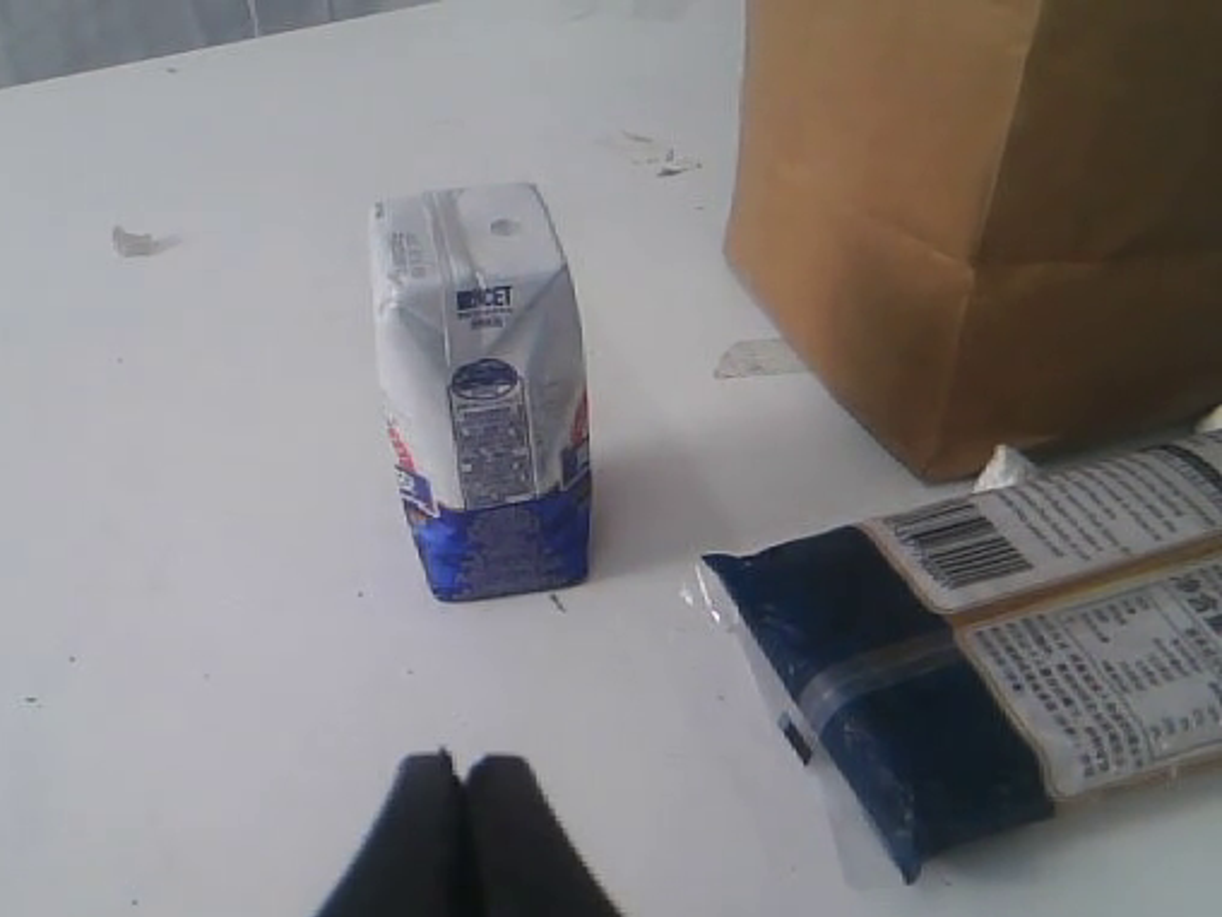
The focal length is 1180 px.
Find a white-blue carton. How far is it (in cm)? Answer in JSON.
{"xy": [482, 395], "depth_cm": 28.2}
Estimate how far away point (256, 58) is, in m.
0.642
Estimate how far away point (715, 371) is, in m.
0.397
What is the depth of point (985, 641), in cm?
26.9
